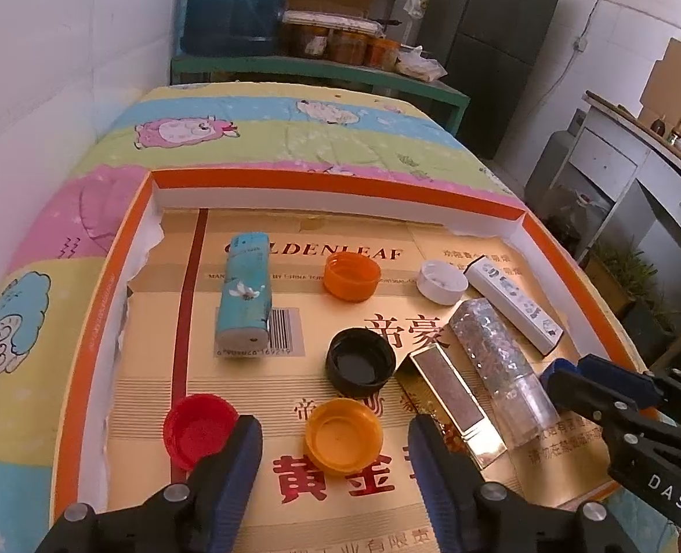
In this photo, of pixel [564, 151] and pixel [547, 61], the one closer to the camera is pixel [564, 151].
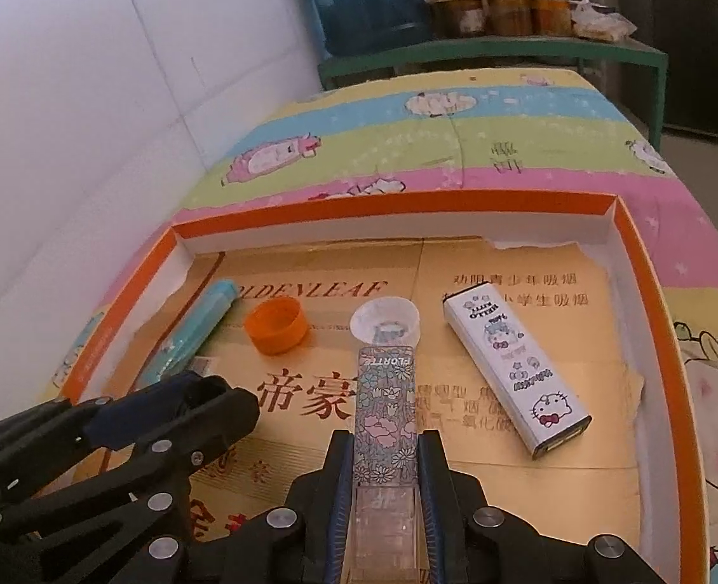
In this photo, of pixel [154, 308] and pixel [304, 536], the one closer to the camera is pixel [304, 536].
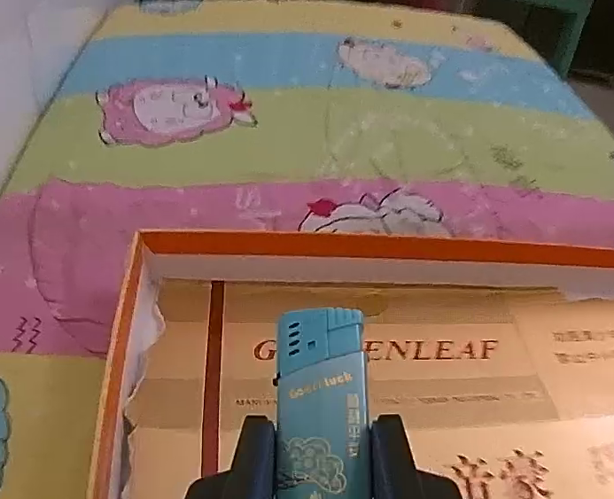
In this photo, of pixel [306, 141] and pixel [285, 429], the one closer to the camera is pixel [285, 429].
